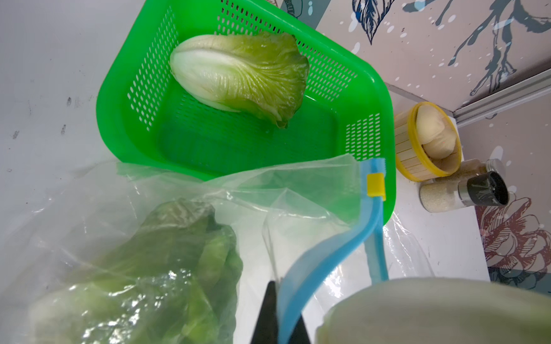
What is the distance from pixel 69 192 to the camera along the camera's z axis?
24.0cm

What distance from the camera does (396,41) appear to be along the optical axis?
1.594ft

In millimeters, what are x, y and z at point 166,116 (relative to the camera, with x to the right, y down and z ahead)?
(-154, -74, 300)

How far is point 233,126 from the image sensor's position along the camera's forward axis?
34.1cm

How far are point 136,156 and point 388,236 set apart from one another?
17.31 inches

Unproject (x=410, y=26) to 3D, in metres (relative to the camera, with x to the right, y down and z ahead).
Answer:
(0.294, -0.297, 0.456)

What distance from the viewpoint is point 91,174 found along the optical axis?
25.2cm

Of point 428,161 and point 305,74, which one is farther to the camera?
point 428,161

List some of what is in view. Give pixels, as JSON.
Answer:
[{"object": "clear zipper bag", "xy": [105, 228]}, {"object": "yellow slider", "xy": [375, 184]}]

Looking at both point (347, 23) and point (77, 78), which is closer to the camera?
point (77, 78)

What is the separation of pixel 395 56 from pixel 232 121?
45.5 cm

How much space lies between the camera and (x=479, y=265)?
0.523m

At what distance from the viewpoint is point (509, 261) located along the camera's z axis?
558 mm

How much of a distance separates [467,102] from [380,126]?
0.542 meters

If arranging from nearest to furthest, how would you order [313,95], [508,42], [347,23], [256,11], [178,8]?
[178,8] < [256,11] < [313,95] < [347,23] < [508,42]

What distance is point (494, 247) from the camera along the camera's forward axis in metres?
0.589

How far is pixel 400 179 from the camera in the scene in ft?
1.569

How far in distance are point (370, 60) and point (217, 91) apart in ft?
1.418
